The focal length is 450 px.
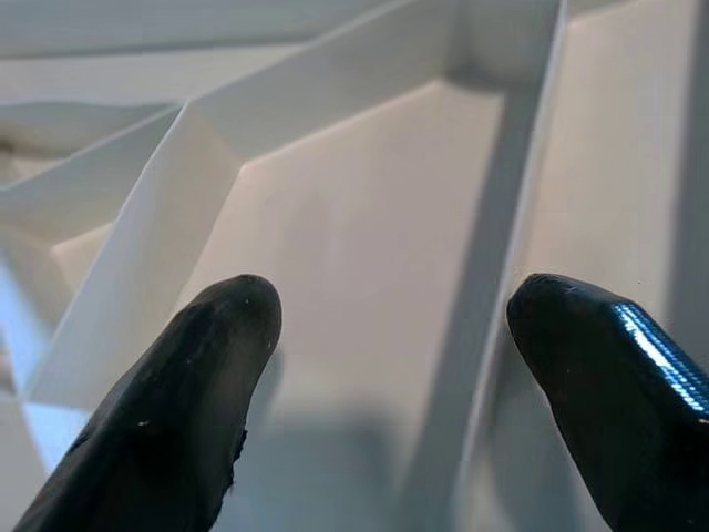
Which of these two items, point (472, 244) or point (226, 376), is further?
point (472, 244)

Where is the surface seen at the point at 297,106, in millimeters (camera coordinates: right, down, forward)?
(-23, -60, 174)

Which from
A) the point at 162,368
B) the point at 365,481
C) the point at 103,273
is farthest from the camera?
the point at 103,273

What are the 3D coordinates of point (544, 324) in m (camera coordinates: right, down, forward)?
(0.037, 0.012, 0.089)

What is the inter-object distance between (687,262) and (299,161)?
129 mm

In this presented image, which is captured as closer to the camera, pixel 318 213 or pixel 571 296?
pixel 571 296

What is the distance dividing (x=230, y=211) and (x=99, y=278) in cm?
5.2

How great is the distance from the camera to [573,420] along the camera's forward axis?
7.8 centimetres

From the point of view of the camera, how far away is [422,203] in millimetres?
145

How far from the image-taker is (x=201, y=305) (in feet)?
0.26

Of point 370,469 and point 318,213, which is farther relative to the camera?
point 318,213

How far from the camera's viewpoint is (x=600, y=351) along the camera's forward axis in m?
0.07

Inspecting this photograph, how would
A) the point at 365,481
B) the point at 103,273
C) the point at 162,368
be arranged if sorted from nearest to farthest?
the point at 162,368 → the point at 365,481 → the point at 103,273

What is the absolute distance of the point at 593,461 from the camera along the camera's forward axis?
0.07 metres

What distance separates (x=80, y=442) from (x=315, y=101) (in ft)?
0.47

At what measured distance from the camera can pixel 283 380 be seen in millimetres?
124

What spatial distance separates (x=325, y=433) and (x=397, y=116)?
0.369 feet

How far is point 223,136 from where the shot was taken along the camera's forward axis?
0.18 metres

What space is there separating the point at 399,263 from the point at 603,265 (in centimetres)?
5.5

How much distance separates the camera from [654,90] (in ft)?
0.44

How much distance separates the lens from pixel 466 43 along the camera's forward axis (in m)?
0.15

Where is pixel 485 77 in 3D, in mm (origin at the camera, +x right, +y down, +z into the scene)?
(45, -65, 158)
